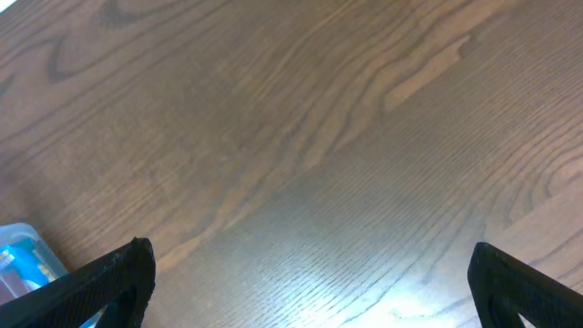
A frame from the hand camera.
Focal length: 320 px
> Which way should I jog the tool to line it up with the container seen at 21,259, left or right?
left
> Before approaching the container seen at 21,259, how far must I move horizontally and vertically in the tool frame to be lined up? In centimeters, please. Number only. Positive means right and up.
[-31.0, -17.5]
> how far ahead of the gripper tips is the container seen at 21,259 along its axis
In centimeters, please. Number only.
18.3
